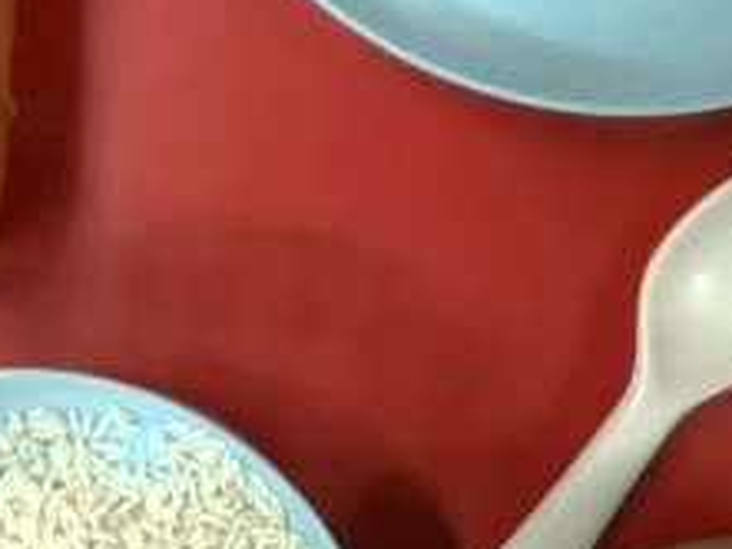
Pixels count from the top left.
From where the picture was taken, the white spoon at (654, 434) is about 8.5 inches away.
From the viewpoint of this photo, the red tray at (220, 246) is 8.8 inches away.
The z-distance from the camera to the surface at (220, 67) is 8.7 inches.
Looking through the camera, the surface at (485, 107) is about 8.6 inches away.
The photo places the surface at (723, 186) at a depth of 8.3 inches.
